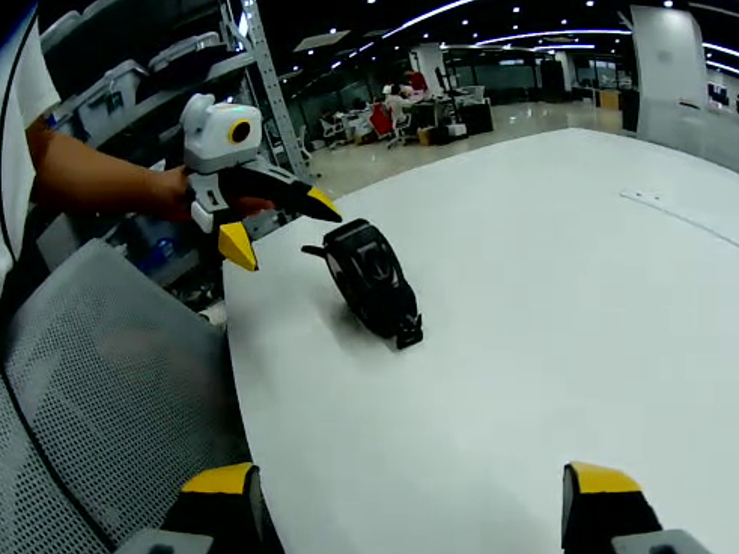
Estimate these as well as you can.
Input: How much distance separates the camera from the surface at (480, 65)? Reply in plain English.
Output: 493 centimetres from the camera.
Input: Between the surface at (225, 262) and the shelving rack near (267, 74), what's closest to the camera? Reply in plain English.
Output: The surface at (225, 262) is closer.
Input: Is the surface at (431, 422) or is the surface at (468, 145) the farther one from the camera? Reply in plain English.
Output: Looks like the surface at (468, 145).
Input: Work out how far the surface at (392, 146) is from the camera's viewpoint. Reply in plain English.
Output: Close to 474 centimetres.
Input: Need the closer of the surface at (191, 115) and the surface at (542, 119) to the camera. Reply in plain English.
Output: The surface at (191, 115) is the nearer one.
